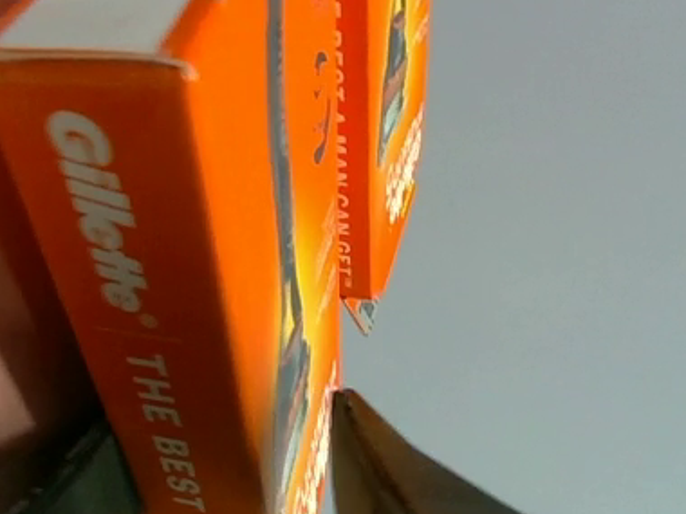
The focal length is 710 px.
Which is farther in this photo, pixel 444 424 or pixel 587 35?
pixel 444 424

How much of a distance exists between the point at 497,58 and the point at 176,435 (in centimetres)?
43.5

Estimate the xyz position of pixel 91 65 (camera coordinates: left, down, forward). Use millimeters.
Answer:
(23, -18, 65)

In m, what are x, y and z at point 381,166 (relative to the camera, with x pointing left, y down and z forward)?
(-0.013, -0.031, 0.254)

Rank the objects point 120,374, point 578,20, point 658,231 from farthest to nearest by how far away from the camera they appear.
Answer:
point 658,231
point 578,20
point 120,374

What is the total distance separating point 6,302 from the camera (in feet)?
0.338

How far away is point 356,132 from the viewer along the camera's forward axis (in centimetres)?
22.3

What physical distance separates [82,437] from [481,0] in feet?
1.421

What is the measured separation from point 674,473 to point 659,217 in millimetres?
283

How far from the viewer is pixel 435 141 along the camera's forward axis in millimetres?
541

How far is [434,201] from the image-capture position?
0.572 metres

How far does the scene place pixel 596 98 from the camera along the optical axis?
0.493 meters

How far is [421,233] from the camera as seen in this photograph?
59.4 cm

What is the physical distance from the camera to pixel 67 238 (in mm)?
81

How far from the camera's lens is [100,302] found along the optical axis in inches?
3.50

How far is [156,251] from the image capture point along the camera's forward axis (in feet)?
0.270

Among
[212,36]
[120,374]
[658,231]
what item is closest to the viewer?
[212,36]

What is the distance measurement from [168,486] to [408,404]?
0.622 metres

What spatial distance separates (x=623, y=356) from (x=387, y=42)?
0.465m

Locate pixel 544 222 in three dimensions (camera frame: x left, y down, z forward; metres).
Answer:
(-0.150, -0.025, 0.556)

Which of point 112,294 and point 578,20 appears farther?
point 578,20

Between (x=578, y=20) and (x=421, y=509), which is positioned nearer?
(x=421, y=509)
